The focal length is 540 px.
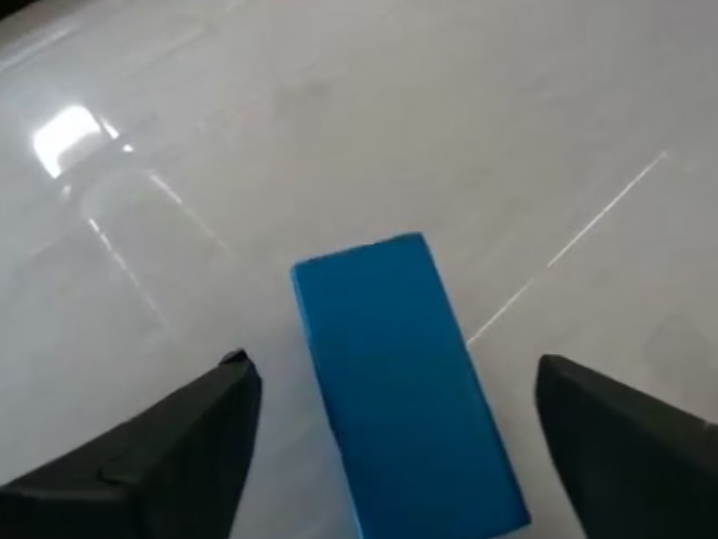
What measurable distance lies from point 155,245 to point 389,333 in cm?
7.2

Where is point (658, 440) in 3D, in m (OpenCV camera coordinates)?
(0.040, 0.022, 0.071)

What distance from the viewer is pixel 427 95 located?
6.22 inches

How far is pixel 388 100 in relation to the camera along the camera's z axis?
6.20 inches

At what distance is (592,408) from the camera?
86 mm

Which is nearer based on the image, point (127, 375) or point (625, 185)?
point (127, 375)

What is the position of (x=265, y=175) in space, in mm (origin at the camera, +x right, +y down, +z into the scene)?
(-26, -26, 147)

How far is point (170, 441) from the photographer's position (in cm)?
6.8

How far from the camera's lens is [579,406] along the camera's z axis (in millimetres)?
90

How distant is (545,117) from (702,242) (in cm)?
5.3

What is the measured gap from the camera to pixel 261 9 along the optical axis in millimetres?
174

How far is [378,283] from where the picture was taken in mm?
105

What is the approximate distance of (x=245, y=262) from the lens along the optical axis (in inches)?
5.37

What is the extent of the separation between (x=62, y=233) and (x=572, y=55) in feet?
0.506

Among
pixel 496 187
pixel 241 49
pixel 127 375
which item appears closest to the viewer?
pixel 127 375

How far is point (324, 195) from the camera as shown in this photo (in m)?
0.144

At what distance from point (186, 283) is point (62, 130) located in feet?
0.212

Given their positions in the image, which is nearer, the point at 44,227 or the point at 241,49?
the point at 44,227

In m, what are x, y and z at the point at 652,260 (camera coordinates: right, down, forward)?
(0.074, -0.002, 0.136)

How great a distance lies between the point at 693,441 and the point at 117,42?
18.2cm

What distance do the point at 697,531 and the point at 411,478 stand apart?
42 mm

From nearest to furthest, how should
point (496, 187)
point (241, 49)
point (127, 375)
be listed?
point (127, 375), point (496, 187), point (241, 49)
